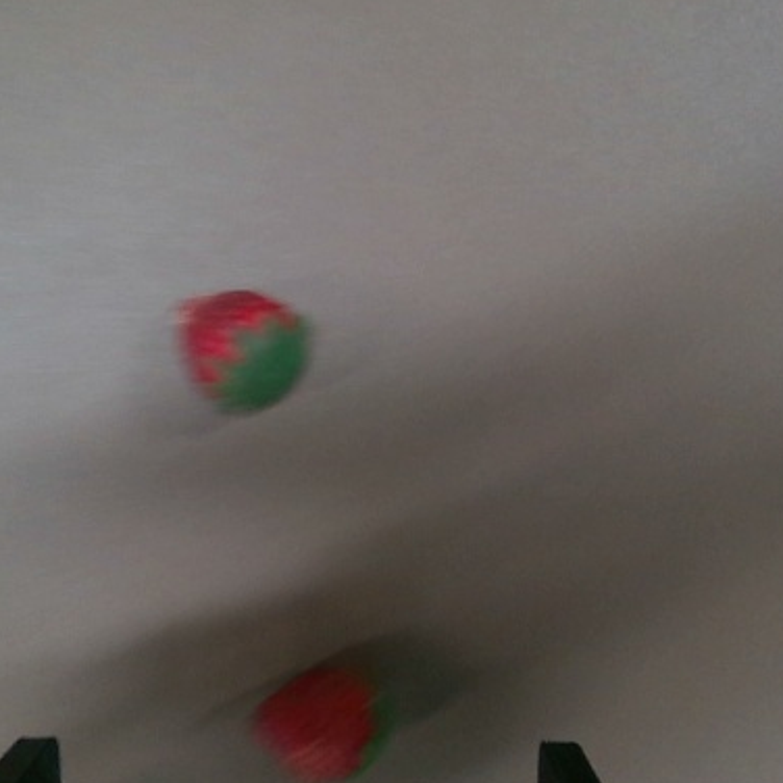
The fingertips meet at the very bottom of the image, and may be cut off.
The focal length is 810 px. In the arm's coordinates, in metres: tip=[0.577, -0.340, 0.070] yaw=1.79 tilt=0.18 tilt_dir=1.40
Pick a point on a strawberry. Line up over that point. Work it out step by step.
Strawberry: at (242, 340)
Where the gripper would land: (275, 627)
Offset right in the picture ≈ -0.007 m
Offset up in the picture ≈ 0.084 m
Picture right, in the arm's axes = (cos(yaw), sin(yaw)) = (cos(1.79), sin(1.79)) = (-0.217, 0.976)
Picture up, in the arm's axes = (-sin(yaw), cos(yaw)) = (-0.976, -0.217)
Move = offset right * picture right + offset up * picture up = -0.007 * (-0.217, 0.976) + 0.084 * (-0.976, -0.217) = (-0.080, -0.025) m
Goal = tip + move = (0.577, -0.340) + (-0.080, -0.025) = (0.497, -0.365) m
Distance to move = sqrt((-0.080)^2 + (-0.025)^2) = 0.084 m
Lined up before the move (within 0.02 m)? 0.084 >= 0.02, so no
